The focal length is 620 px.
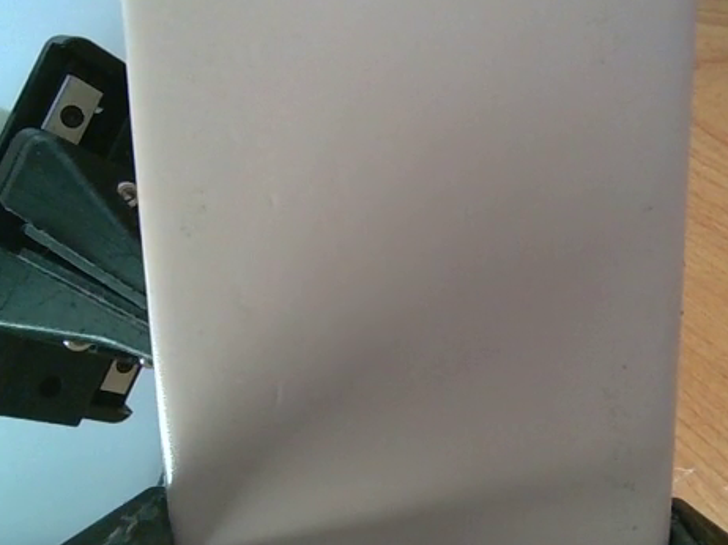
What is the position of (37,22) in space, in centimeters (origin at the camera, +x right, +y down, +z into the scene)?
(-26.4, -20.1, 52.6)

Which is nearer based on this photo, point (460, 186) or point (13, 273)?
point (460, 186)

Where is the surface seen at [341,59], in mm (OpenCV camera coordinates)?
(-3, -26, 78)

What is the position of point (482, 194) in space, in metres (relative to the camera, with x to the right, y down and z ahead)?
(0.015, -0.010, 0.078)

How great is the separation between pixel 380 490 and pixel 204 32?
0.209ft

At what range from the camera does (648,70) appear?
7.6 cm

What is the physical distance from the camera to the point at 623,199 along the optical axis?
0.254 ft

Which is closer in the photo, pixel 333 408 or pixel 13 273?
pixel 333 408

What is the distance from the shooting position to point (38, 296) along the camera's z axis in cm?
14.2

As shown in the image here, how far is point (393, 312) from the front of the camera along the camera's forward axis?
0.265 ft

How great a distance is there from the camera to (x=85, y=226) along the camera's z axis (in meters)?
0.139

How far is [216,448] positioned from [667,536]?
64 mm

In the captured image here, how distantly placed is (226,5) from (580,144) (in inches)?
1.87

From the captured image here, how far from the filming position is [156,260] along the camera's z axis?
0.083 m

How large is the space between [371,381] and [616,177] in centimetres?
4.1

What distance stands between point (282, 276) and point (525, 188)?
0.033 metres

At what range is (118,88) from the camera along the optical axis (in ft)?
0.573

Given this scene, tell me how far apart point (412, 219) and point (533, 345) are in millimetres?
23

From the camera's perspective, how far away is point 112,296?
0.138 meters

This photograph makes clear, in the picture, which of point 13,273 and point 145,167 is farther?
point 13,273

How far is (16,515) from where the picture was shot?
769mm
